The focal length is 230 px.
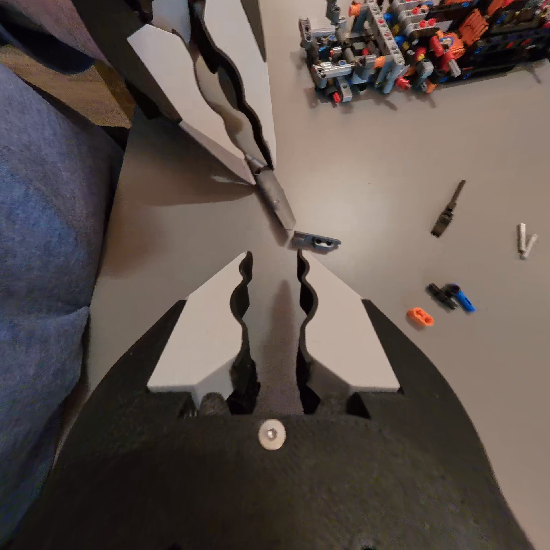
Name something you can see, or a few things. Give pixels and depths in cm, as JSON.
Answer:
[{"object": "large lego build", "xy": [402, 44], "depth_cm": 20.6}, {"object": "beige table", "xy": [387, 149], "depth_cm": 20.7}, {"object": "orange connector", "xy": [420, 317], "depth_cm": 16.5}]

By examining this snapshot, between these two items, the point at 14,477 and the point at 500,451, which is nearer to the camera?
the point at 14,477

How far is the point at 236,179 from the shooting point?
0.645ft

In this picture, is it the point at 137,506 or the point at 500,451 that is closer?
the point at 137,506

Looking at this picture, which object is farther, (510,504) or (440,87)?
(440,87)

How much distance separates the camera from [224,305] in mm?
89

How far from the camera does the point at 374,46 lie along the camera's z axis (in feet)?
0.721

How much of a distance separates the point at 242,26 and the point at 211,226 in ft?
0.404

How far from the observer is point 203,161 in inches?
7.87

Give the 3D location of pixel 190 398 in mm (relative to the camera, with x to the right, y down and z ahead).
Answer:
(-22, 32, 60)

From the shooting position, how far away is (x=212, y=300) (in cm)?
9.2

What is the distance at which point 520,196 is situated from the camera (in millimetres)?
198

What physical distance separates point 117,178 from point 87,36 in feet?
0.290

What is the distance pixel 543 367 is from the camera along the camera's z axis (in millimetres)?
165

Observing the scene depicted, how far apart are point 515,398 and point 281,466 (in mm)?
207

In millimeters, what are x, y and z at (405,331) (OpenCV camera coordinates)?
(96, 42, 169)

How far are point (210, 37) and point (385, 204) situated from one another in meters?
0.163

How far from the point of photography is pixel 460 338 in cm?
16.9
